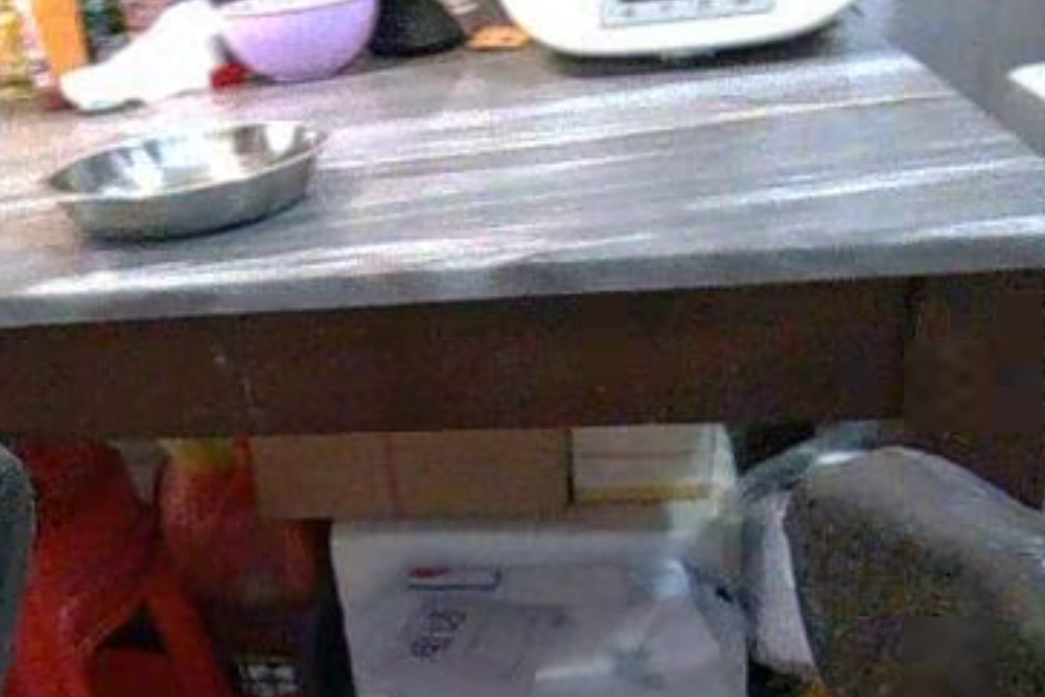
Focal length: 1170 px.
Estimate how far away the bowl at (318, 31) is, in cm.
97.4
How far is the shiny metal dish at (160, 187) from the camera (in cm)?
58.5
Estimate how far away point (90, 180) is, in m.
0.65
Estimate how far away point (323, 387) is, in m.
0.57
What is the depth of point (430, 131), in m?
0.74
